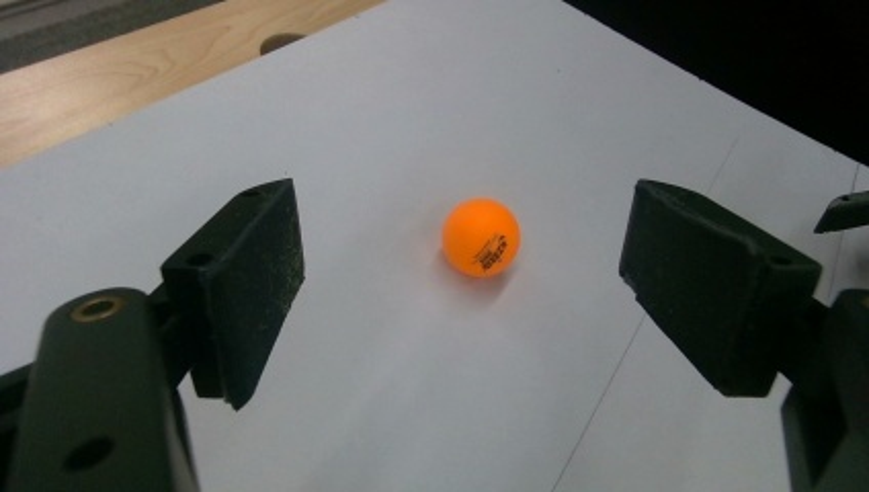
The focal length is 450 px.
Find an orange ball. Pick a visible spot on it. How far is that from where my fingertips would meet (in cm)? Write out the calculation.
Where the fingertips would meet: pixel (453, 226), depth ≈ 10.8 cm
Orange ball: pixel (480, 226), depth ≈ 21.3 cm
Forward = object depth - fingertip depth = 21.3 - 10.8 = 10.5 cm
Right of the fingertips ≈ 1.7 cm
Down from the fingertips ≈ -0.5 cm
Straight-line distance = √(forward² + right² + down²) = √(10.5² + 1.7² + (-0.5)²) = 10.6 cm
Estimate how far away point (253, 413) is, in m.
0.182
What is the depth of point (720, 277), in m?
0.080
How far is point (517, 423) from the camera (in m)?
0.201
